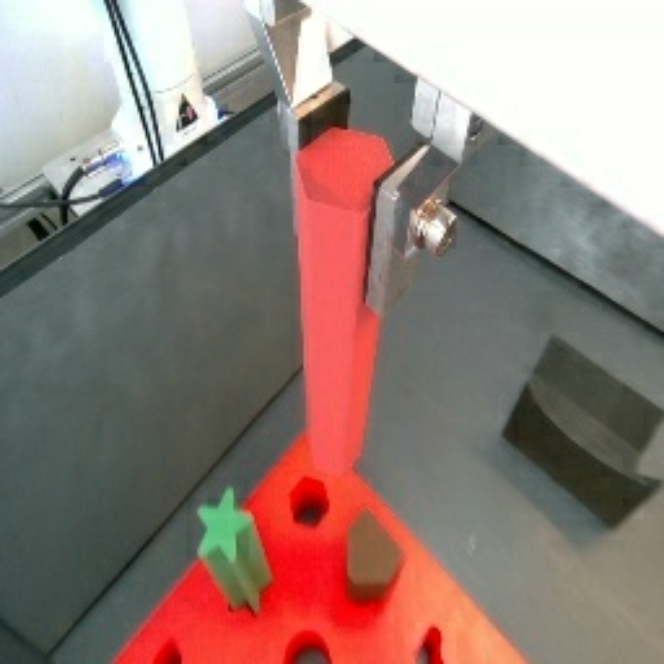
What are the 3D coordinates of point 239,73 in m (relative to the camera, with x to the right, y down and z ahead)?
(-0.190, -0.442, 0.912)

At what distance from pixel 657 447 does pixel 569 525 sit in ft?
0.406

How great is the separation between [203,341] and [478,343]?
1.074 feet

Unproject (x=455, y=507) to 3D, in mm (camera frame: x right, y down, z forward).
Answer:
(131, 129, 405)

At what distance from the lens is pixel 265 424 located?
1.495 ft

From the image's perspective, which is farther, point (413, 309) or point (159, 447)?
point (413, 309)

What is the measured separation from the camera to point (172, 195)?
0.407 metres

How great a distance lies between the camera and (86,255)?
14.40 inches

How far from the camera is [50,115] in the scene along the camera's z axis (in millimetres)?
769

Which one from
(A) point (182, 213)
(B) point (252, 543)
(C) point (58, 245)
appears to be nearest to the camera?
(B) point (252, 543)

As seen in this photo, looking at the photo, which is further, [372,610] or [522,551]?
[522,551]

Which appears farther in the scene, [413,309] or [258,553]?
[413,309]

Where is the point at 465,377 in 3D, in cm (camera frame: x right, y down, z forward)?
(16.7, 3.8, 48.0)

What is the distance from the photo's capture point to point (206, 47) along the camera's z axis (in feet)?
2.915

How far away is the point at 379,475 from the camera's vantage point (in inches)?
16.67

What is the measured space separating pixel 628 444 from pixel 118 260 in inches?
21.12

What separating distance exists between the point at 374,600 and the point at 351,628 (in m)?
0.024

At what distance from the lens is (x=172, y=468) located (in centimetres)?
40.3

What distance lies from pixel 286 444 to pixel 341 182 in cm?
34.6

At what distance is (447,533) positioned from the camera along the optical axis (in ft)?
1.290

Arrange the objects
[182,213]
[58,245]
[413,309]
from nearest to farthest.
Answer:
[58,245], [182,213], [413,309]

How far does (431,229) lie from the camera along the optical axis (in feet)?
0.350

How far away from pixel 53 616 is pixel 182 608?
0.126 m
